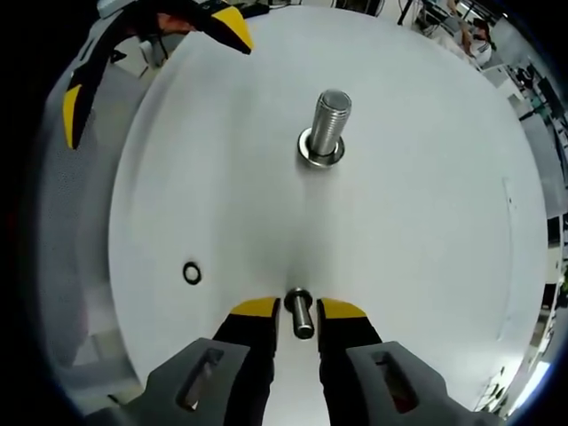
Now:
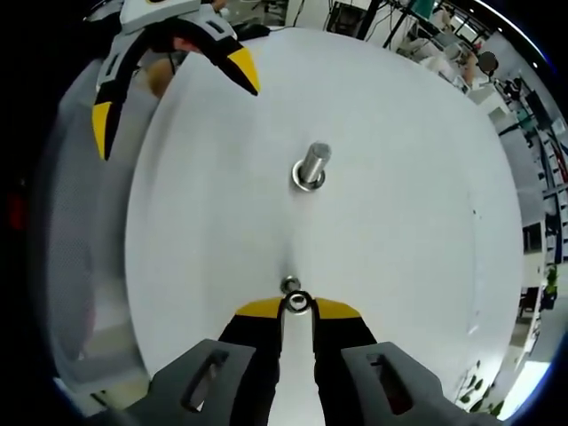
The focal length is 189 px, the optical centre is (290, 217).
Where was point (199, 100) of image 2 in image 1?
[190, 78]
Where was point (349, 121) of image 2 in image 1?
[366, 87]
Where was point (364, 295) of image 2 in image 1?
[395, 300]
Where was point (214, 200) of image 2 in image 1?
[202, 184]
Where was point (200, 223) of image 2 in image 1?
[185, 213]
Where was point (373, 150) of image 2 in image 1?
[397, 120]
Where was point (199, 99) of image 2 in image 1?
[190, 78]
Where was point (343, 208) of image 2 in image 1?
[368, 188]
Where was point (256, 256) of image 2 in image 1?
[256, 254]
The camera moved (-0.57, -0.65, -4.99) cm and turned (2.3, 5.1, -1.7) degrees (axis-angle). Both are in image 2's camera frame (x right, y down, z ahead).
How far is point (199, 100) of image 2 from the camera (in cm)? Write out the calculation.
In image 1: (190, 78)
Lens distortion: too large to triangulate
Estimated depth: about 21.6 cm
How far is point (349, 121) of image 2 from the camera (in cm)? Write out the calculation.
In image 1: (366, 87)
Lens distortion: too large to triangulate
Estimated depth: about 23.5 cm
